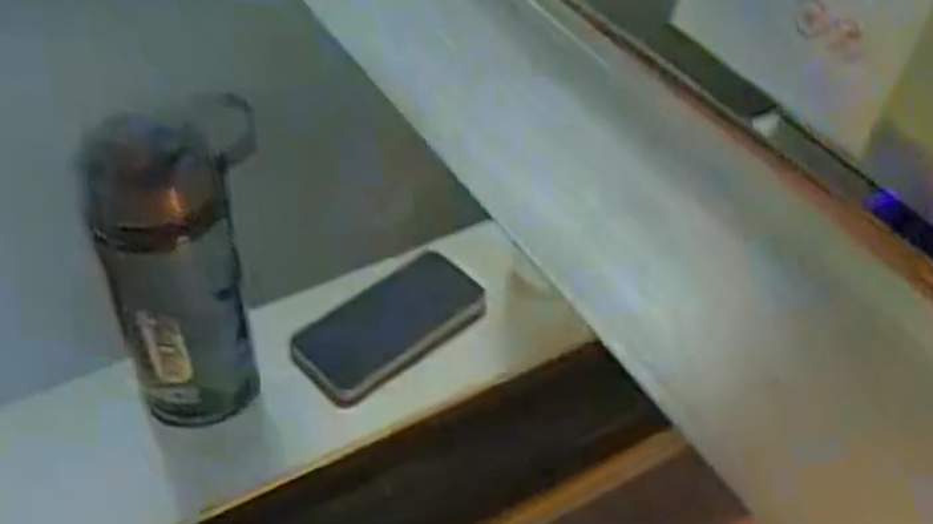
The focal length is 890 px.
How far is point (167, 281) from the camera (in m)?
0.560
